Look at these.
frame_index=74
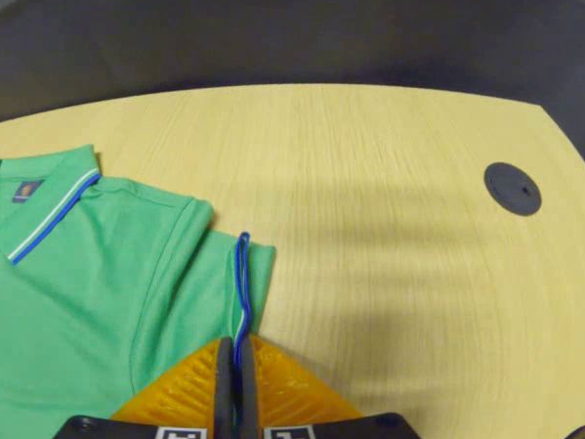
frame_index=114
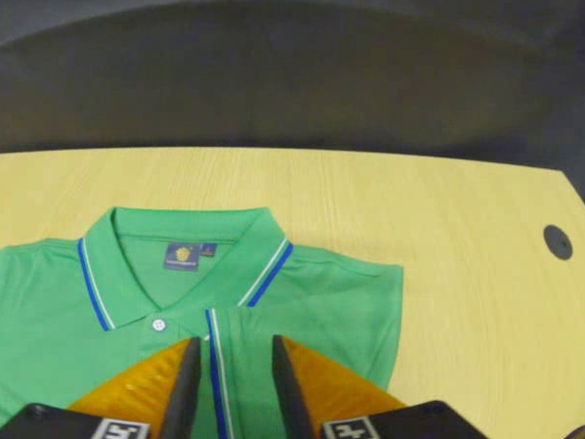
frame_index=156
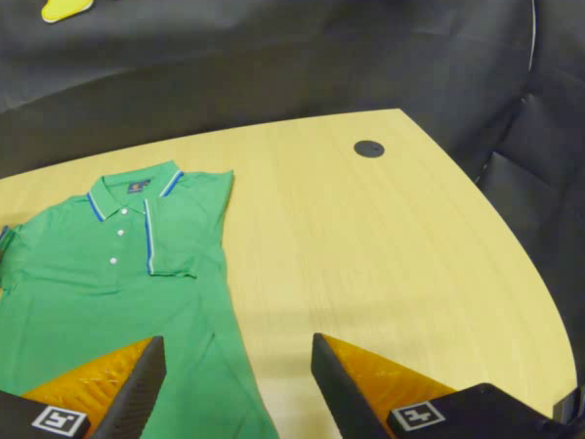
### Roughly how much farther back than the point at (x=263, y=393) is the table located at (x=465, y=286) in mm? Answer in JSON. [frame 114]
{"answer_mm": 68}

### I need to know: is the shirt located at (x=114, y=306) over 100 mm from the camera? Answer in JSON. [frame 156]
{"answer": true}

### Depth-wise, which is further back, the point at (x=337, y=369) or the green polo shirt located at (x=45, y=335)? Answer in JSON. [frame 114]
{"answer": "green polo shirt located at (x=45, y=335)"}

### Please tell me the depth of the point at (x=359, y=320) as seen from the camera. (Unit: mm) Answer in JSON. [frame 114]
{"answer_mm": 215}

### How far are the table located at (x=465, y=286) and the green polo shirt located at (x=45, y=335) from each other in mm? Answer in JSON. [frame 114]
{"answer_mm": 348}

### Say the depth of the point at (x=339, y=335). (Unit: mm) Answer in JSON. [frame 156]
{"answer_mm": 295}

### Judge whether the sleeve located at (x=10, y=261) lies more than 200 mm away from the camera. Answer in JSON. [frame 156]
{"answer": true}

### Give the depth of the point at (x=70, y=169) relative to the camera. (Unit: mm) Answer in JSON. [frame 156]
{"answer_mm": 549}

